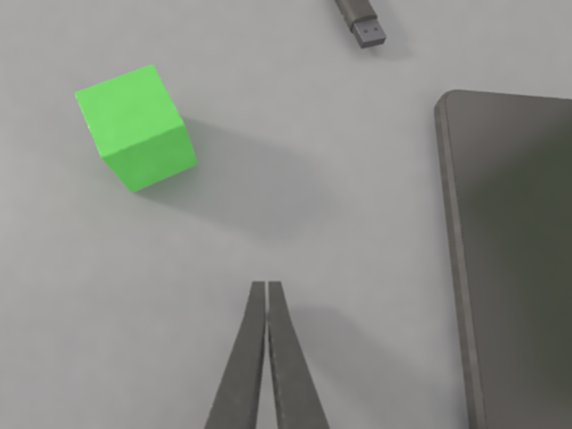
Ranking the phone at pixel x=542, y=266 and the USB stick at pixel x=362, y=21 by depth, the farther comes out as the USB stick.
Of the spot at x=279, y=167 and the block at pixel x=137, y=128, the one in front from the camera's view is the block at pixel x=137, y=128.
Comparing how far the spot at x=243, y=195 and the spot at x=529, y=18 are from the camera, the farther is the spot at x=529, y=18.
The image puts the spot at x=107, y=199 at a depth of 5.2 inches.
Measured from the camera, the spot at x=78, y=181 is 5.3 inches away.
